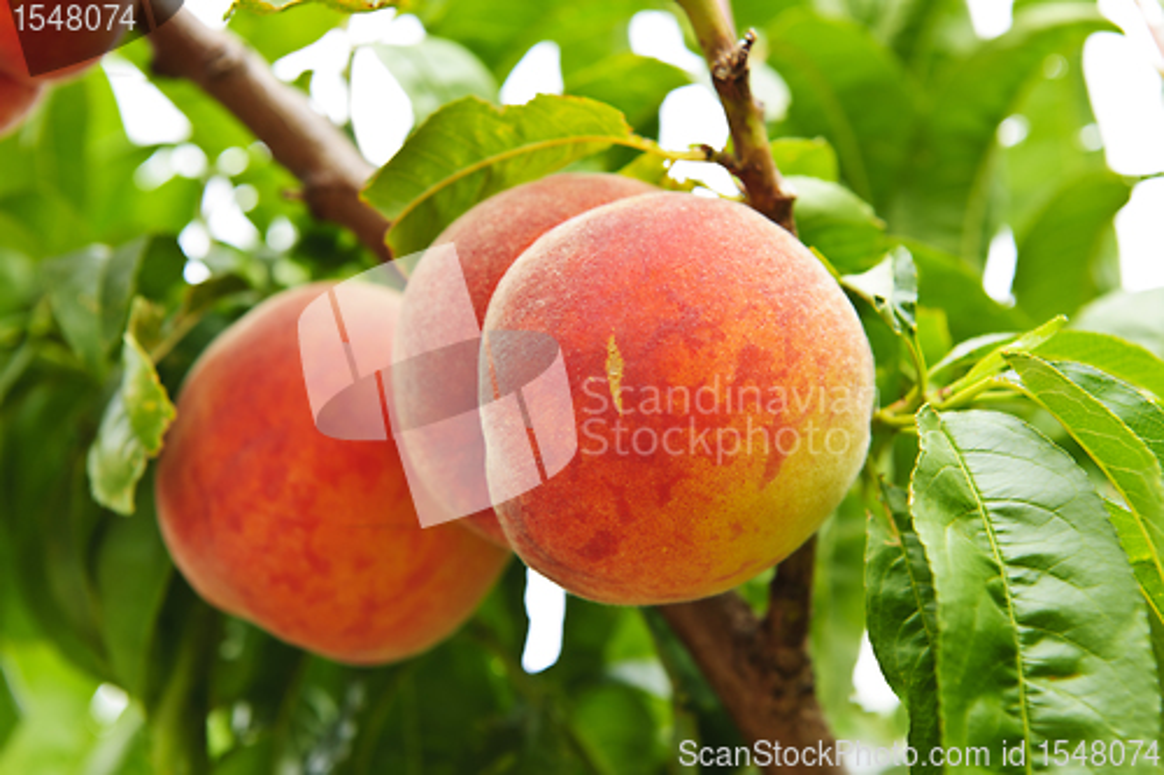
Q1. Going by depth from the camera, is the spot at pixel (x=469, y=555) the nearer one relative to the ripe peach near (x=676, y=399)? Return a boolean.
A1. false

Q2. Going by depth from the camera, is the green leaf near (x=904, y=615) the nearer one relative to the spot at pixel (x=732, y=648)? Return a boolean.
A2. true

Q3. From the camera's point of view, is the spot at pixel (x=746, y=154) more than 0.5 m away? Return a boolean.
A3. false

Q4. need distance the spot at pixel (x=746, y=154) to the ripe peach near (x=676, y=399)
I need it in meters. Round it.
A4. around 0.06 m

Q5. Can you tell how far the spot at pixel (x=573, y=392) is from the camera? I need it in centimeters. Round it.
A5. around 23 cm

